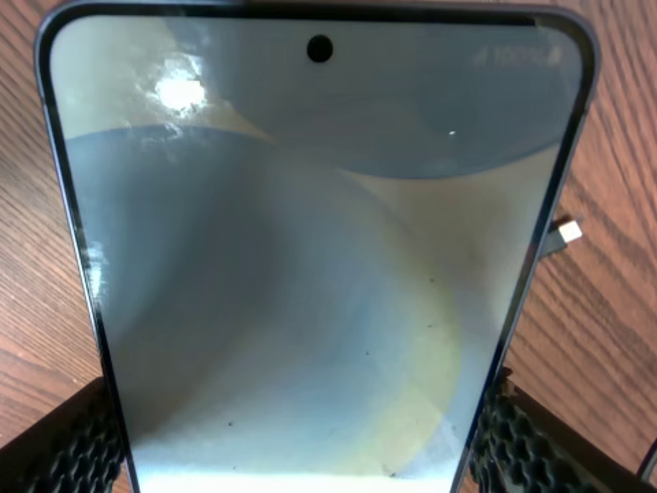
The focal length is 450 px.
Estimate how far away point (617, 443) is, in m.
0.280
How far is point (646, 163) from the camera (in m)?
0.177
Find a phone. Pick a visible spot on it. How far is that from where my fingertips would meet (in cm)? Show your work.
Where the fingertips would meet: at (281, 404), depth ≈ 9.5 cm
Phone: at (314, 149), depth ≈ 6.5 cm
Forward = object depth - fingertip depth = 6.5 - 9.5 = -3.0 cm
Right of the fingertips ≈ 0.5 cm
Down from the fingertips ≈ -4.8 cm
Straight-line distance = √(forward² + right² + down²) = √((-3.0)² + 0.5² + (-4.8)²) = 5.7 cm
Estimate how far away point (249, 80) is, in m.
0.061
